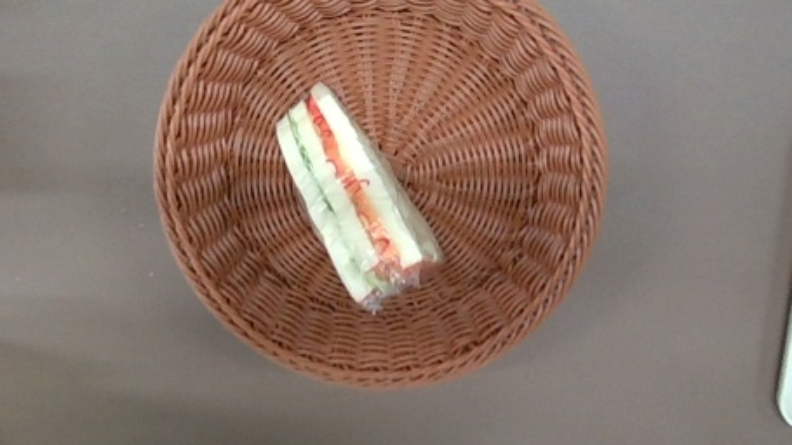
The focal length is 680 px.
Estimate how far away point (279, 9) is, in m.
0.423
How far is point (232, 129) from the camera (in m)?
0.471
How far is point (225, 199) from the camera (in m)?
0.482
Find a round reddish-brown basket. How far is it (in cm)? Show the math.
Position in the image: (456, 73)
Edges: (155, 164), (604, 164)
Span in the image = 604 - 155 = 449 px
Actual span ≈ 29.0 cm
Distance from the camera = focal length * actual span / span in the image = 680 * 29.0 / 449 = 43.9 cm
